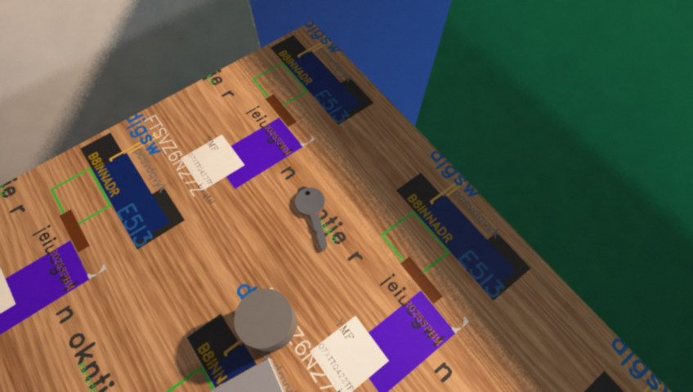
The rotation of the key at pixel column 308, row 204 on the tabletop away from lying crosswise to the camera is 82°.
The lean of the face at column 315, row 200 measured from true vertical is 90°.
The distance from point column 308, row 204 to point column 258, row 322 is 0.10m.
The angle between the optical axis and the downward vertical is 24°.
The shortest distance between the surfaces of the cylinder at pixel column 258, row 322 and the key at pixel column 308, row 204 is 0.05m.
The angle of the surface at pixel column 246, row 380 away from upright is 90°.
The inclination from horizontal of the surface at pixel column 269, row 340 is 0°.
